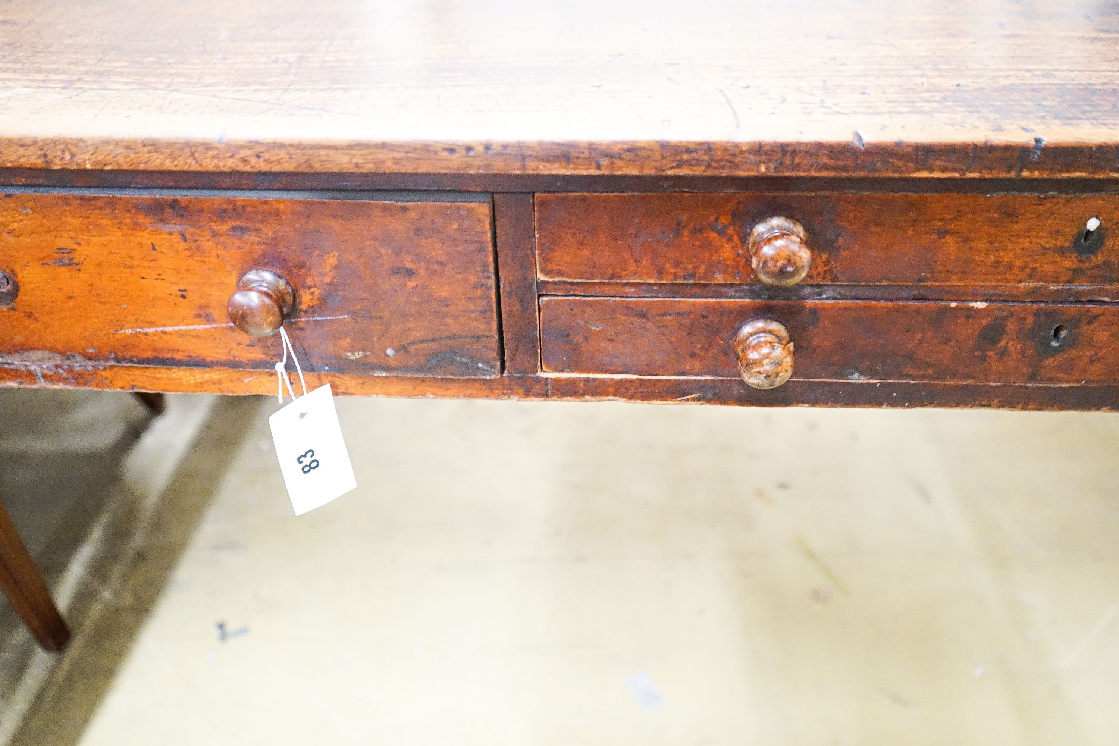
Looking at the turned wooden knob at column 763, row 354, how wide is it?
=> 37 millimetres
Guess the length of the string tie on tag at column 284, row 369.
=> 43 millimetres
check: width of the white paper tag at column 312, row 451 < 18 millimetres?
=> no
